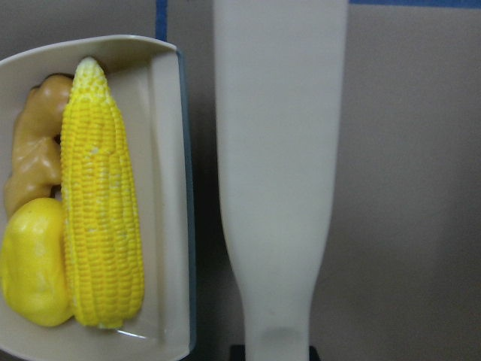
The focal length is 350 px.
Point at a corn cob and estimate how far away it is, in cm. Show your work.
Position in the image: (104, 267)
Edges: (85, 58), (109, 328)
Apparent size = sqrt((109 - 85)**2 + (328 - 58)**2) = 271 px
True size ~ 19.4 cm
Depth = focal length * true size / apparent size = 350 * 19.4 / 271 = 25.1 cm
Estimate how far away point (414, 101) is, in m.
0.279
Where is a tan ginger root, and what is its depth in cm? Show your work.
Position in the image: (35, 150)
Edges: (29, 200), (50, 76)
Apparent size = sqrt((50 - 29)**2 + (200 - 76)**2) = 126 px
True size ~ 9.4 cm
Depth = focal length * true size / apparent size = 350 * 9.4 / 126 = 26.1 cm
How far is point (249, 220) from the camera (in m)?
0.105
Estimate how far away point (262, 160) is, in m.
0.101
